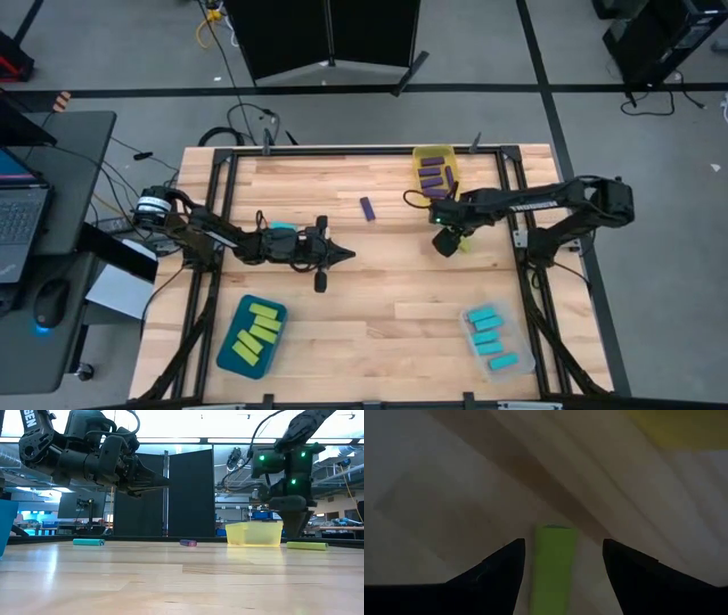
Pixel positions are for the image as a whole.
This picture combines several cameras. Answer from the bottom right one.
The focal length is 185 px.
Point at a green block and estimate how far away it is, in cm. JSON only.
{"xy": [553, 563], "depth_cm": 13.2}
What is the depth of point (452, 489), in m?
0.12
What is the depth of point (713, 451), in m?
0.14
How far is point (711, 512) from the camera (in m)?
0.14
